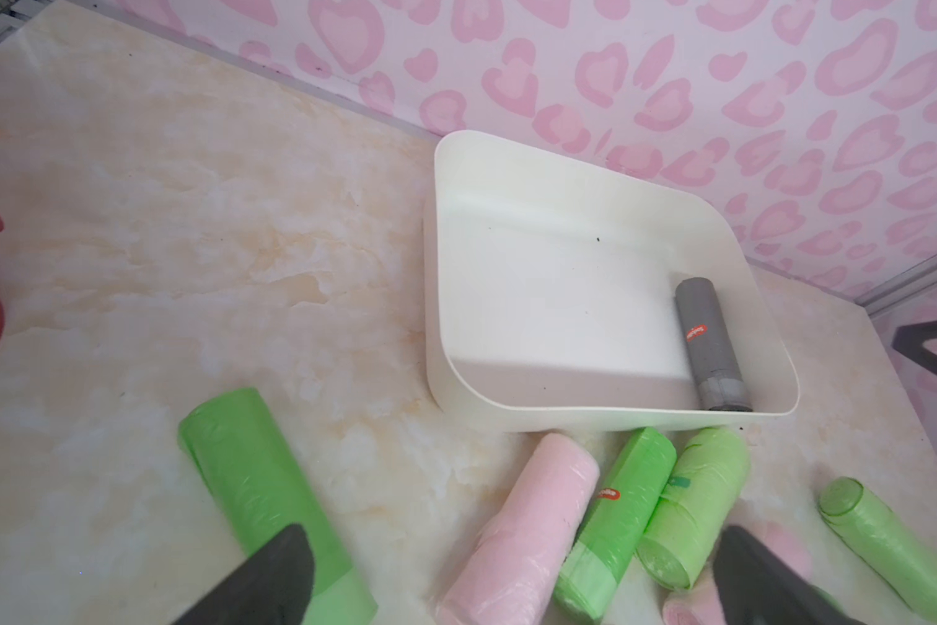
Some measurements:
Q1. Would a line sliding down from the top of the photo reach the pale green roll @ (597,558) before the grey roll @ (721,388)?
A1. no

Q2. Say someone nudges the grey roll @ (721,388) straight away from the middle of the picture. Would it slide left or right?
A2. right

